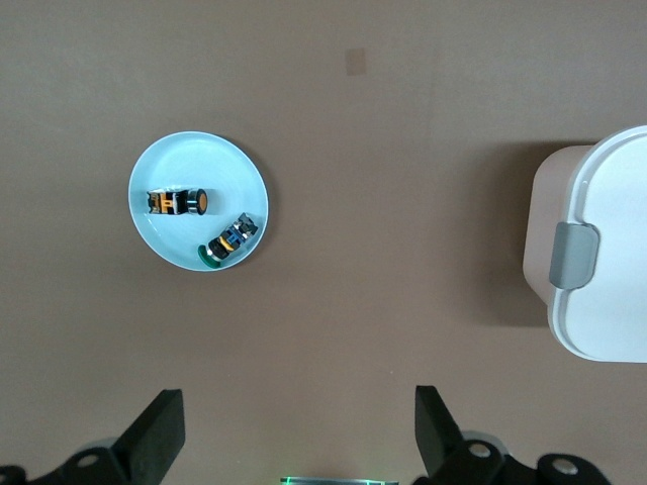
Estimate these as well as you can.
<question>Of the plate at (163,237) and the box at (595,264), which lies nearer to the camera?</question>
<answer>The box sits closer.</answer>
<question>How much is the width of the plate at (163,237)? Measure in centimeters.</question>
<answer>Somewhere near 18.7 centimeters.</answer>
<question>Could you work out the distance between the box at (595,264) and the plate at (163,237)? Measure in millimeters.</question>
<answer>My estimate is 514 millimeters.</answer>
